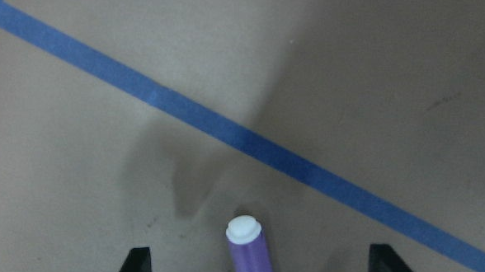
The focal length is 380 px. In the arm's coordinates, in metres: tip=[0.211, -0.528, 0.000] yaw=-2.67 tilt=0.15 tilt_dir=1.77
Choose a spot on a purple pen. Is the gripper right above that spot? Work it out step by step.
Purple pen: pixel (247, 241)
Spot straight below the gripper: (257, 255)
Gap right in the image ≈ -0.004 m
Gap up in the image ≈ 0.007 m
Image right, in the arm's axes = (cos(yaw), sin(yaw)) = (cos(-2.67), sin(-2.67)) = (-0.891, -0.454)
Image up, in the arm's axes = (-sin(yaw), cos(yaw)) = (0.454, -0.891)
Move = gap right · image right + gap up · image up = -0.004 · (-0.891, -0.454) + 0.007 · (0.454, -0.891) = (0.007, -0.004) m
Target = tip + move = (0.211, -0.528) + (0.007, -0.004) = (0.218, -0.532) m
Length of the move = √(0.007² + (-0.004)²) = 0.008 m
Lined up (within 0.02 m)? 0.008 < 0.02, so yes
